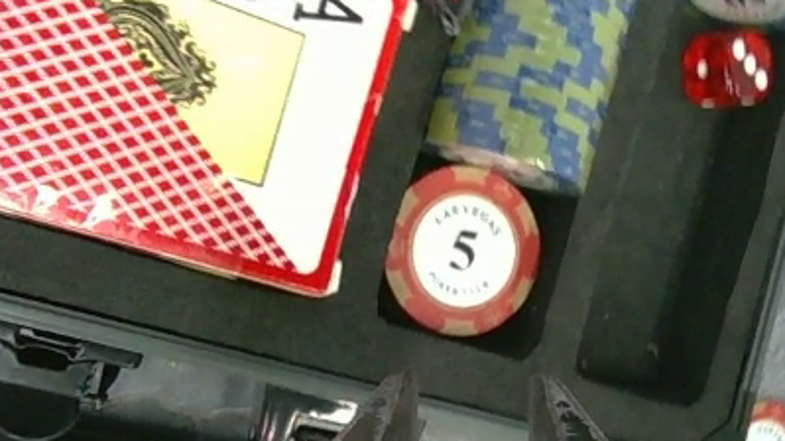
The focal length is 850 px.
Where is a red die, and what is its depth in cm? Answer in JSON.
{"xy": [728, 54], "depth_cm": 22.3}
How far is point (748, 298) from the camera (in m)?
0.225
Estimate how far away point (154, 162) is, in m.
0.157
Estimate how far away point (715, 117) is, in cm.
24.3
